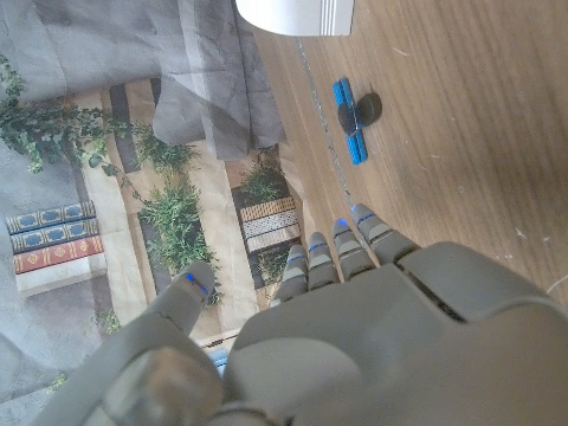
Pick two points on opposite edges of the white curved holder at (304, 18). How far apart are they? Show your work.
True size ~ 8.4 cm
Edges: (245, 18), (350, 18)
Size in the image = 350 - 245 = 105 px
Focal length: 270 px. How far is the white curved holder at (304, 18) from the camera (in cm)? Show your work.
Depth = focal length * true size / size in the image = 270 * 8.4 / 105 = 21.6 cm
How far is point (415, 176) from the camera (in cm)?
20.4
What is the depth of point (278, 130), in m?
0.605
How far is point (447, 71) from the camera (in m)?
0.148
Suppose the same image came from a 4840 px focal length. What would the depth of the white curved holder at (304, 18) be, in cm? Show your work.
Depth = focal length * true size / size in the image = 4840 * 8.4 / 105 = 387.2 cm
